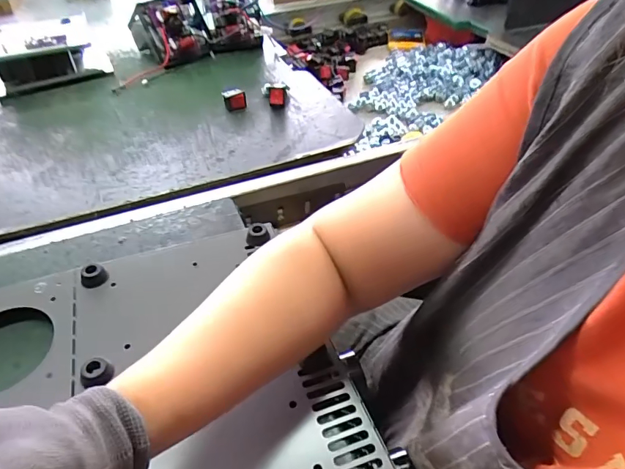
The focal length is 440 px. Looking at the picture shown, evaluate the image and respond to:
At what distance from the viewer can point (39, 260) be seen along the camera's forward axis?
45.1 cm

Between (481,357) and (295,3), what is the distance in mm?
941

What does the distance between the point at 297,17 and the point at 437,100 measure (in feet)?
1.252

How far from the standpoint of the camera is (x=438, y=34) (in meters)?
1.041

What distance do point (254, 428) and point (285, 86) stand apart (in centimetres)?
53.1

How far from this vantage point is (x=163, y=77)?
0.744 metres

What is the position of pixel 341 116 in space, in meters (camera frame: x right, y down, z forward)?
(0.043, -0.179, 0.670)

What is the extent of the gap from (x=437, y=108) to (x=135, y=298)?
25.71 inches

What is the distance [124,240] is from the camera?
47.2 centimetres

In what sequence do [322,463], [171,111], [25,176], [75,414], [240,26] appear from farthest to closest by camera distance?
[240,26] → [171,111] → [25,176] → [322,463] → [75,414]

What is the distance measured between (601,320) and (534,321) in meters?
0.038

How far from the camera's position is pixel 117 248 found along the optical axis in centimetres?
47.0

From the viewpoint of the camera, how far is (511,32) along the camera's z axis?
0.871m

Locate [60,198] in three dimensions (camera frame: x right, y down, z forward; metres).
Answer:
(-0.309, -0.044, 0.513)

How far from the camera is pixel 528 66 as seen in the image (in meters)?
0.236

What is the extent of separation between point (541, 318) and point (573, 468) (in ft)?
0.220

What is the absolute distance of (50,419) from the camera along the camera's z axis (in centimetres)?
18.5

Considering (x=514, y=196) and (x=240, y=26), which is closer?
(x=514, y=196)

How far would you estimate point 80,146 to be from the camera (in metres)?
0.593

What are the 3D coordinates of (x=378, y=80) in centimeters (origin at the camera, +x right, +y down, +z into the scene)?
(13.2, -31.5, 91.1)

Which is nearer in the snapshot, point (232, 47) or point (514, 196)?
point (514, 196)

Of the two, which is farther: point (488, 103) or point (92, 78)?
point (92, 78)

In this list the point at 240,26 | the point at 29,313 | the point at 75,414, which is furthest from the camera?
the point at 240,26
